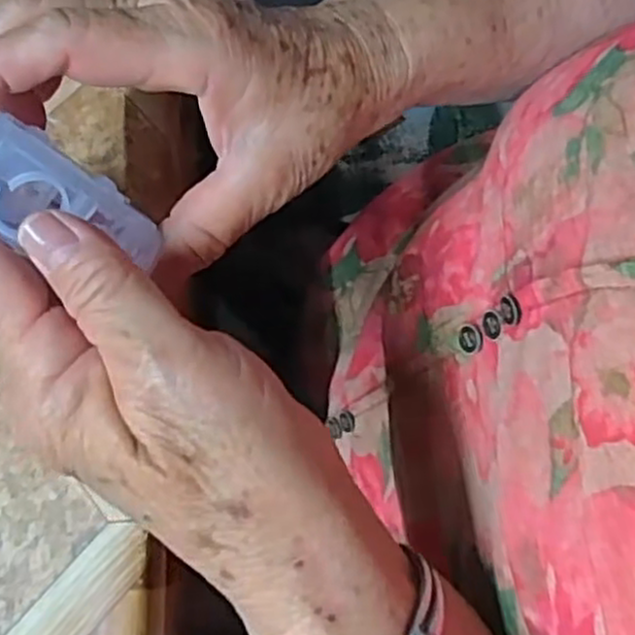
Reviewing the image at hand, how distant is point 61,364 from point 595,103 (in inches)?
7.85

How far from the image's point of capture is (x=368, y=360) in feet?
1.290

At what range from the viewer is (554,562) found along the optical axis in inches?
9.26

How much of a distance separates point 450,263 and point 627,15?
127mm

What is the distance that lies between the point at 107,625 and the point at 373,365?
6.99 inches

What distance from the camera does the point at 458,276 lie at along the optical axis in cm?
32.4

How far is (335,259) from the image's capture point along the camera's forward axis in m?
0.459

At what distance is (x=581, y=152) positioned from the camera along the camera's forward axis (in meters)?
0.260

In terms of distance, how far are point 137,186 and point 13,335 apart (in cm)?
11.8

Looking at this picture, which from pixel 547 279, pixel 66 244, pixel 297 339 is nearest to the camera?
pixel 66 244

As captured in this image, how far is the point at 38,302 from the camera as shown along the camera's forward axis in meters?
0.198

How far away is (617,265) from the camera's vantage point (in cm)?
22.3

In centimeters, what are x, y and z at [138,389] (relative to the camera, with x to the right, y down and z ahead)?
(-4.3, 1.6, 18.2)

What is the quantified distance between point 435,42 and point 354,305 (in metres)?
0.213

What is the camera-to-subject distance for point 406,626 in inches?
8.24

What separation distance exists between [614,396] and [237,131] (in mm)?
132

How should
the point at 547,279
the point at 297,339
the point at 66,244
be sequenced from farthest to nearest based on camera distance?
the point at 297,339 > the point at 547,279 > the point at 66,244

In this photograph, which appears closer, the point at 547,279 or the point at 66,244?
the point at 66,244

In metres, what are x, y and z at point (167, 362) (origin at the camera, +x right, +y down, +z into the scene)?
(-0.036, 0.010, 0.180)

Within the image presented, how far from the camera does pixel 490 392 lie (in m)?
0.284

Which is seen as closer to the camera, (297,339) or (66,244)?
(66,244)

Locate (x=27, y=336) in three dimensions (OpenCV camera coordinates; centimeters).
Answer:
(-7.6, 0.4, 19.3)
